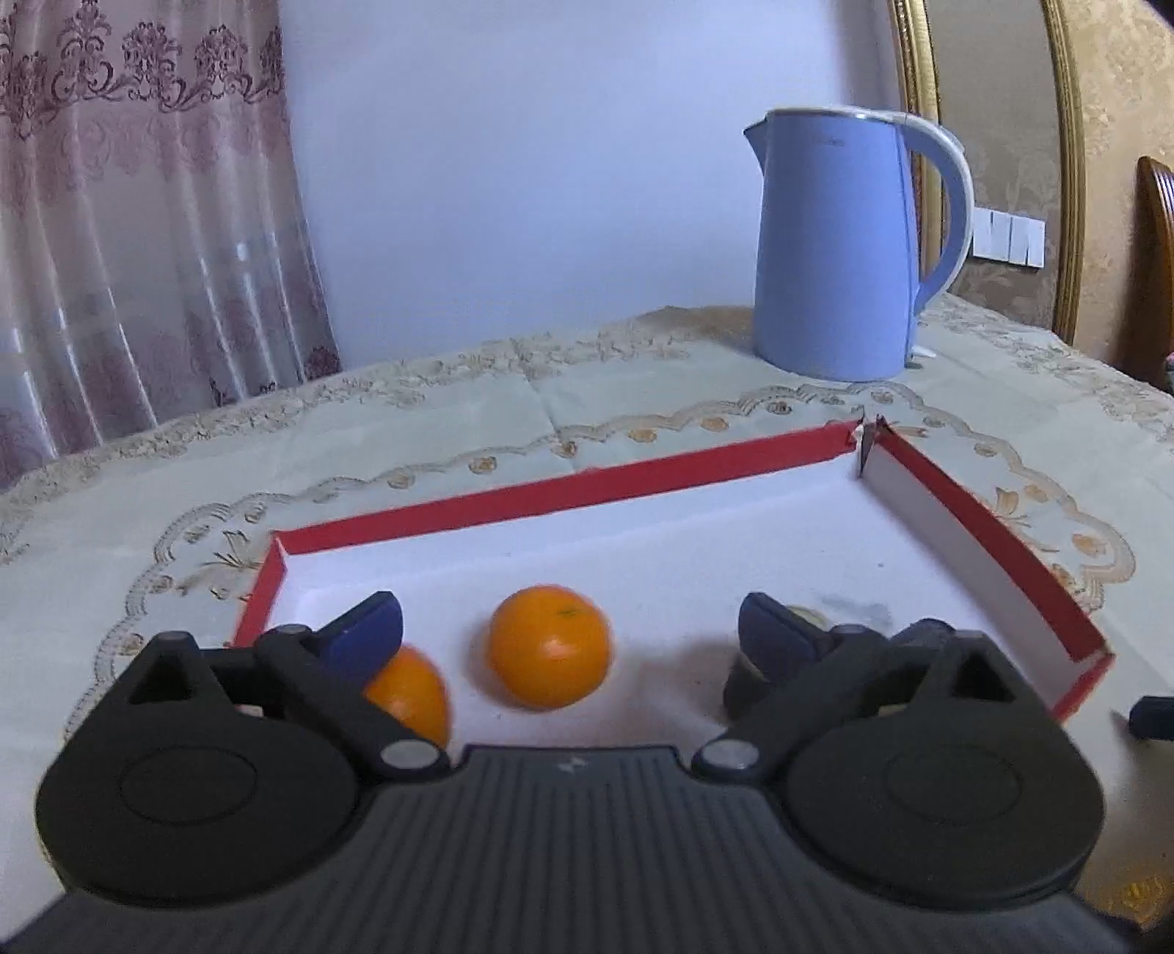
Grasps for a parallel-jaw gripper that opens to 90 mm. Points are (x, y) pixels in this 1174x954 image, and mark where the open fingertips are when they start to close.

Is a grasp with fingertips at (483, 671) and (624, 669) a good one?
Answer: Yes

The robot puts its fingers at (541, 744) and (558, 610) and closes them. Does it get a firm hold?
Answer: Yes

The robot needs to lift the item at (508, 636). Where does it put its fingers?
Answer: [[467, 685], [638, 653]]

